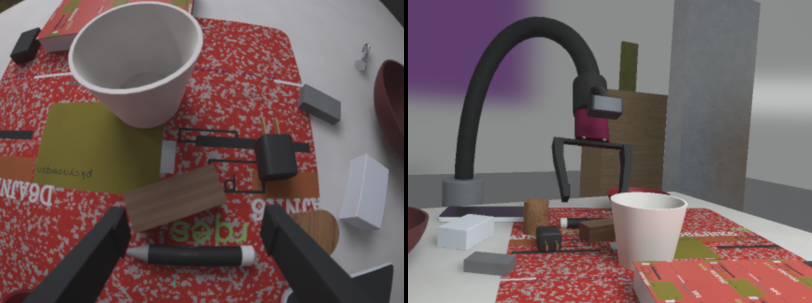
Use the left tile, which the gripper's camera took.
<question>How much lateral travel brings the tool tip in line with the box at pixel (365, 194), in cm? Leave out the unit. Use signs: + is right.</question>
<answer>15.6</answer>
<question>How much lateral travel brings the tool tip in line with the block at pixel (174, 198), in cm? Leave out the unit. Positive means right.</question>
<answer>-1.4</answer>
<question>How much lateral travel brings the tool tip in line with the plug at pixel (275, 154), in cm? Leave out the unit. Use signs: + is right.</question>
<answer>6.3</answer>
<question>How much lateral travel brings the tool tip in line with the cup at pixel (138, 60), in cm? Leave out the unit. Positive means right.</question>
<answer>-5.3</answer>
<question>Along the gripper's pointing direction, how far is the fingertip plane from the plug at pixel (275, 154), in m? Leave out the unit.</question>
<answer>0.053</answer>
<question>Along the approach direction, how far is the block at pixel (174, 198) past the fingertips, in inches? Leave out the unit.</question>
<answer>1.2</answer>
